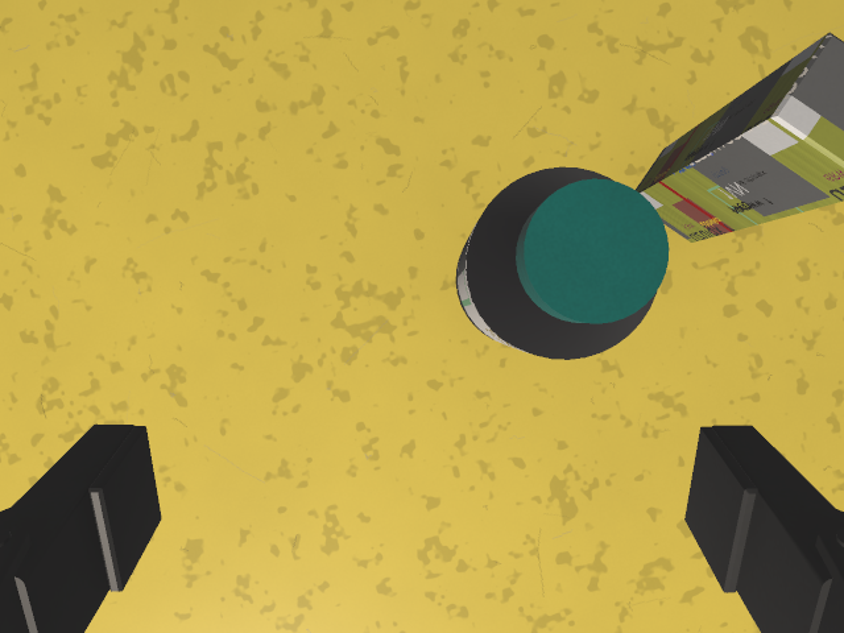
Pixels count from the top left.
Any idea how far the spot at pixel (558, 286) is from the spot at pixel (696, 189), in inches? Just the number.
3.4

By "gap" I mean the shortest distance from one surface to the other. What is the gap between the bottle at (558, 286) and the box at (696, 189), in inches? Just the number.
0.9

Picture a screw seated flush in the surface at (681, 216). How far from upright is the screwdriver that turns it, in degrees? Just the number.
90

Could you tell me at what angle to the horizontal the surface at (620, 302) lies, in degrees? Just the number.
0

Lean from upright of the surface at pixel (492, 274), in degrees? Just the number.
28

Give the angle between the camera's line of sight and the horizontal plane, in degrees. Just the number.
90

